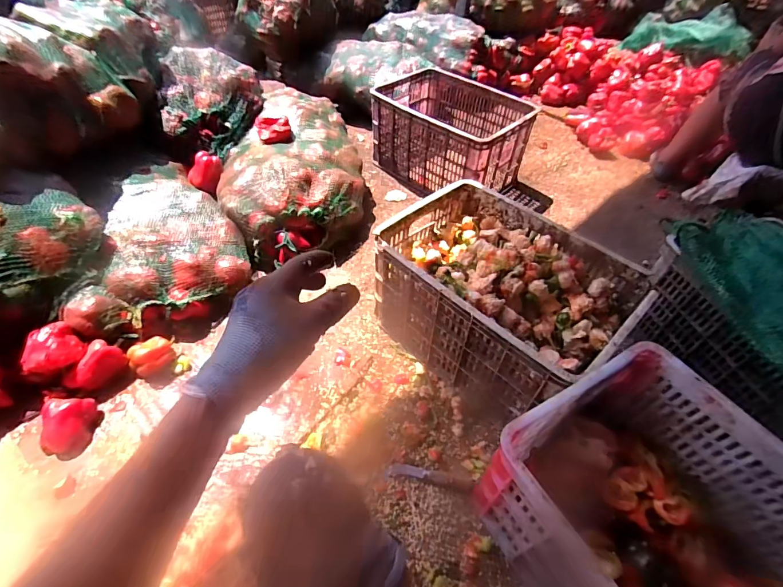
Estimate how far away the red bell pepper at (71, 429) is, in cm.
80.9
